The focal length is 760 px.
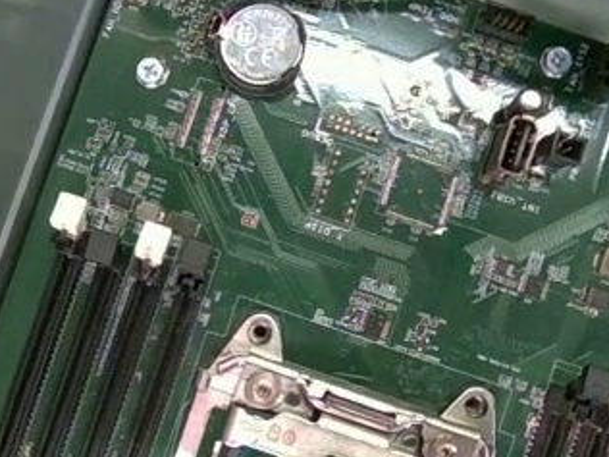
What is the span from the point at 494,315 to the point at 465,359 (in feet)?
0.04

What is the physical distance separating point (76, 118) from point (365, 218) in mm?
76

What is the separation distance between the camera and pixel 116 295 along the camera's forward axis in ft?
0.60

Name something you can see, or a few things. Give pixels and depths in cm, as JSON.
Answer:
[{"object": "cpu cover", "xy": [320, 419], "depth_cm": 18.0}]

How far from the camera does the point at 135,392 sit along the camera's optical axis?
7.17 inches

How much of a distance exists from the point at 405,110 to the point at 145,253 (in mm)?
74

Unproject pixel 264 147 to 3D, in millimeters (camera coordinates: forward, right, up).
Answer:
(190, -10, 20)

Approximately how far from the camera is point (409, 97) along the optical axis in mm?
193

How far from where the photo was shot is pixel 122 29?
192 mm

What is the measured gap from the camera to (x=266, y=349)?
185 mm

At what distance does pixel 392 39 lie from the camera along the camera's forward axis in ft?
0.64

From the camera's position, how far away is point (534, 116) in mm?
192

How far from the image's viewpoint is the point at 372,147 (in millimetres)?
192

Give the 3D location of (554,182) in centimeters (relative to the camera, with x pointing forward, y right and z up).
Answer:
(19.3, 6.2, 1.1)

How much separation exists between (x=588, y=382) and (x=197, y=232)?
0.324 feet
